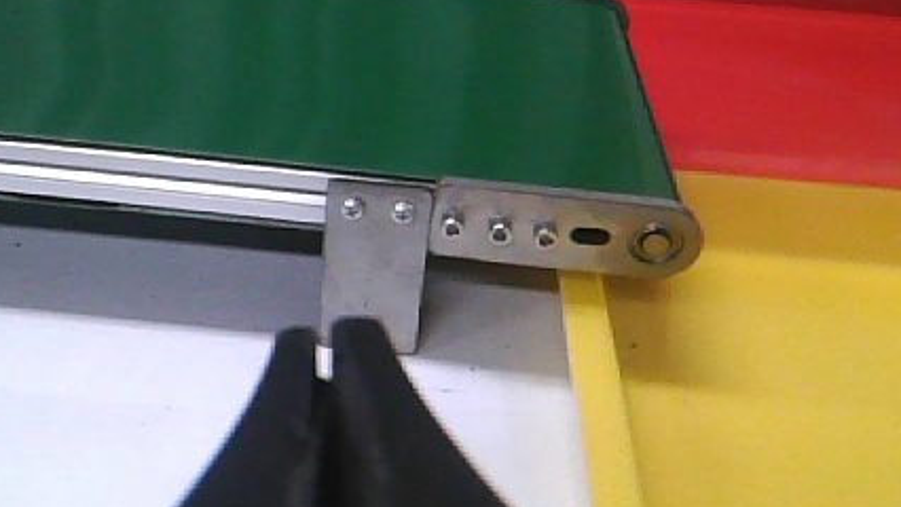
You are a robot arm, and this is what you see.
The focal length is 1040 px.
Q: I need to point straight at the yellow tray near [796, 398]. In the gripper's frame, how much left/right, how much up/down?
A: Right: 15.1 cm, down: 13.4 cm
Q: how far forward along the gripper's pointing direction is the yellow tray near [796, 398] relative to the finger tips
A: 19.2 cm
